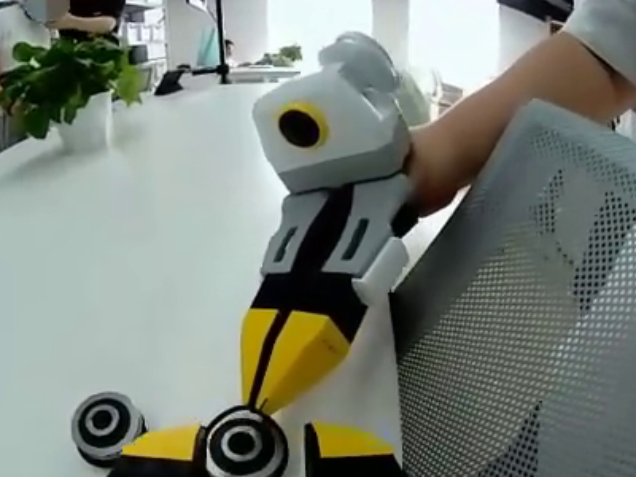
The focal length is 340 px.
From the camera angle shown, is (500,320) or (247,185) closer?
(500,320)

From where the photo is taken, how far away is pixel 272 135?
17.7cm

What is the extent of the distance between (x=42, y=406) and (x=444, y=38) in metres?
5.86

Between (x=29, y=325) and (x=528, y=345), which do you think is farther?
(x=29, y=325)

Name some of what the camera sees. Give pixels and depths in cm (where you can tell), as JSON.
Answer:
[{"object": "wheel", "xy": [245, 449], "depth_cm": 13.2}, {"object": "mesh chair", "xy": [577, 347]}]

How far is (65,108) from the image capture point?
0.53 metres

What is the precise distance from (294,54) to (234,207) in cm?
396.6

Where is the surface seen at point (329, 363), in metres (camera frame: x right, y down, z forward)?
(0.006, 0.054, 0.140)

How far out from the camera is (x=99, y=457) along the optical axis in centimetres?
11.3

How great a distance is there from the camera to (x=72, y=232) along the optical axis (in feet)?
1.05

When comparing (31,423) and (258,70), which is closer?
(31,423)

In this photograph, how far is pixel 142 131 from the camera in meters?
0.74

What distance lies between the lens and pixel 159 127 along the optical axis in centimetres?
75.2

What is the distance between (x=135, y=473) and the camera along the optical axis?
0.06 m

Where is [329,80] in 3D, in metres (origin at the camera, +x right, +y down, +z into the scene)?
(0.008, -0.078, 0.154)

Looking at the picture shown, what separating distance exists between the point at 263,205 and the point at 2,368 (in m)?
0.32

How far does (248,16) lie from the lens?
4.48 m

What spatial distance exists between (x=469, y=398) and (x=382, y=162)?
14.3cm
